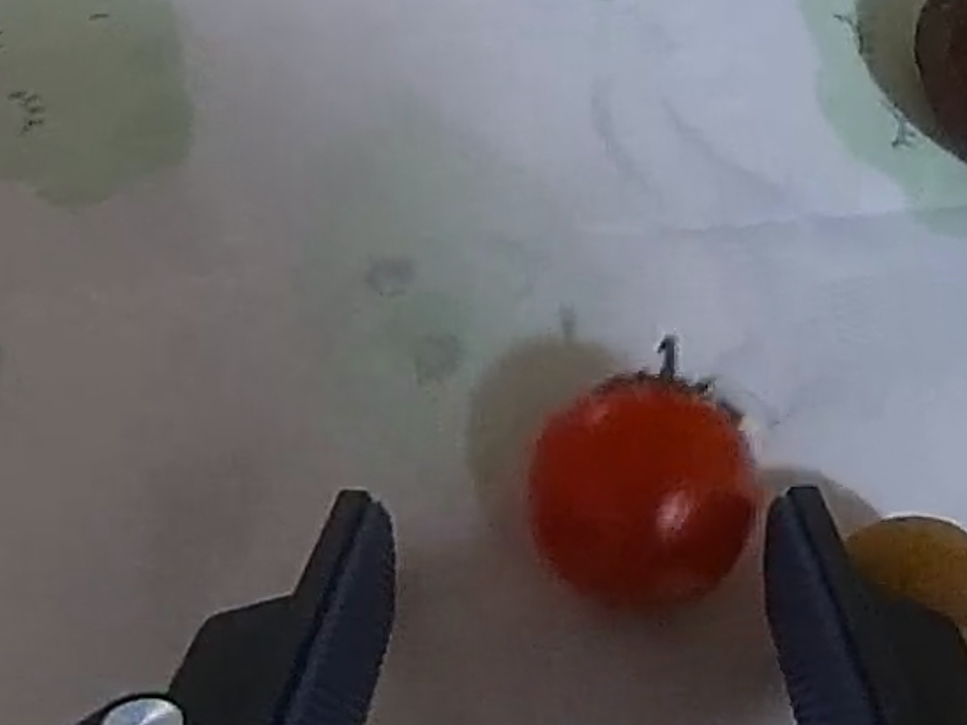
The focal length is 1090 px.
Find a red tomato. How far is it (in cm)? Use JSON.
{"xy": [641, 491], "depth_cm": 11.5}
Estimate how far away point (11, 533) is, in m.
0.123
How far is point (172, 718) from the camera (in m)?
0.071
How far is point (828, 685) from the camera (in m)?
0.092
